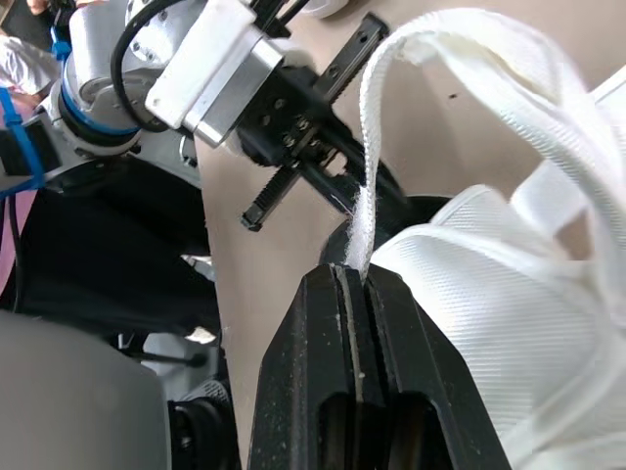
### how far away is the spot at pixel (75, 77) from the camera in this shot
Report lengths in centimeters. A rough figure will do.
23 centimeters

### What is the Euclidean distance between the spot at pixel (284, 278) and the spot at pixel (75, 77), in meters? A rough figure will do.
0.18 meters

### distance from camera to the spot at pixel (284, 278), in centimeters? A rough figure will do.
25 centimeters

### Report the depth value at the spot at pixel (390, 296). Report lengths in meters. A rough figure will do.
0.07 meters

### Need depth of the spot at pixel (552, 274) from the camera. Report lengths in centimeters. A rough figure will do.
11 centimeters

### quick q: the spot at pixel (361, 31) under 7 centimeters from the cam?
No

